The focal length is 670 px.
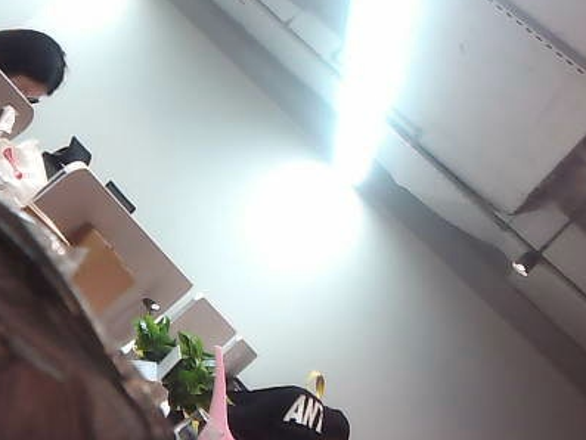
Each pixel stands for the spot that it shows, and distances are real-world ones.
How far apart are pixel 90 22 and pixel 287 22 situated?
1755 mm

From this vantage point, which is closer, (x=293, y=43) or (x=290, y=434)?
(x=290, y=434)

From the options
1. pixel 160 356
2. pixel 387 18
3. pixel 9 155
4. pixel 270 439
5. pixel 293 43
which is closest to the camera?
pixel 9 155

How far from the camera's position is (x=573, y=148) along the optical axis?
10.489 ft

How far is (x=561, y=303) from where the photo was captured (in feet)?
15.263

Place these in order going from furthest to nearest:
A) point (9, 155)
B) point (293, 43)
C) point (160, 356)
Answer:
point (293, 43) > point (160, 356) > point (9, 155)

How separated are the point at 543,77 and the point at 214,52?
299.5 centimetres

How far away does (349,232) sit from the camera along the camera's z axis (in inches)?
195.29

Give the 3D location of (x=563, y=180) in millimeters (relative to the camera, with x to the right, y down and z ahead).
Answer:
(1549, -231, 4027)

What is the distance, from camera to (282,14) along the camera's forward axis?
4.605 metres

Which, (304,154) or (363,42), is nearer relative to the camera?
(363,42)

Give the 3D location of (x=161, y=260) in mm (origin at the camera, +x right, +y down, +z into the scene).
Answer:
(-366, 114, 1850)

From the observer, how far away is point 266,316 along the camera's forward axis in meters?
4.676

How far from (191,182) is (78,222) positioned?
3.637 meters

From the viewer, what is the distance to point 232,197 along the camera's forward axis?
4.938 metres

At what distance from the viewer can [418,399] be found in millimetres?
4659

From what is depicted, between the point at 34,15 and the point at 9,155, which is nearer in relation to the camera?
the point at 9,155

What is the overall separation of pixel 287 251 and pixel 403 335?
988mm

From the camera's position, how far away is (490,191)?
4115 mm

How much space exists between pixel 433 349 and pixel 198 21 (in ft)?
10.209

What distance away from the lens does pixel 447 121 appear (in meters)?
3.831

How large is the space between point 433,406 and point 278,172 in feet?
6.383

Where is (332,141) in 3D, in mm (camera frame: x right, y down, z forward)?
(306, -610, 5173)
